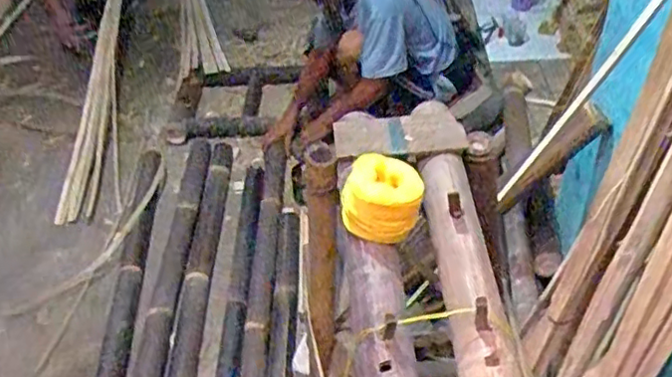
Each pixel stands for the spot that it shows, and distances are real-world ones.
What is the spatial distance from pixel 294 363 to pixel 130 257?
60.4cm

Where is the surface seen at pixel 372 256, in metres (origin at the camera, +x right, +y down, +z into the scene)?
(0.048, 0.087, 0.802)

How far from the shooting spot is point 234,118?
7.744ft

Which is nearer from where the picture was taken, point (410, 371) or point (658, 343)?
point (410, 371)

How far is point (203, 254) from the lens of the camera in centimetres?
195.6

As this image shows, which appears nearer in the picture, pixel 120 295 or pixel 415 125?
pixel 415 125

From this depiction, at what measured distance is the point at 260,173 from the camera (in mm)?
2288

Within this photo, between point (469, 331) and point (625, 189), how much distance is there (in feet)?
1.017

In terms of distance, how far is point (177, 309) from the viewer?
1.839 metres

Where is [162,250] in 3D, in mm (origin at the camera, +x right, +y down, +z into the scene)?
(-518, 186, 1932)

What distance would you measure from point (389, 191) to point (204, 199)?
144.8 cm

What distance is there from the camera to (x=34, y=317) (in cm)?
167.2

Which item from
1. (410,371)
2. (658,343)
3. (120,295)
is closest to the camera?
(410,371)

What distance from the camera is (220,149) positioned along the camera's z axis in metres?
2.290

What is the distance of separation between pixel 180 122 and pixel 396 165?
138.8 cm

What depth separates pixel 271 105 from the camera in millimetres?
2345

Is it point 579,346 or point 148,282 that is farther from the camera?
point 148,282

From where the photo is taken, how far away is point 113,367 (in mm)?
1795

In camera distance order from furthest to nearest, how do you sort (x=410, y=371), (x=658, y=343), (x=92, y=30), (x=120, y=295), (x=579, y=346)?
(x=92, y=30), (x=120, y=295), (x=579, y=346), (x=658, y=343), (x=410, y=371)

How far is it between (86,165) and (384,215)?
4.628 feet

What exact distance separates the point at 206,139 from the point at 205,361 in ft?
2.900

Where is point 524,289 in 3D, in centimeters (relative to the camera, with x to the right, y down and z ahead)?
(47.7, 25.7, 155.5)

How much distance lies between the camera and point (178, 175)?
7.054ft
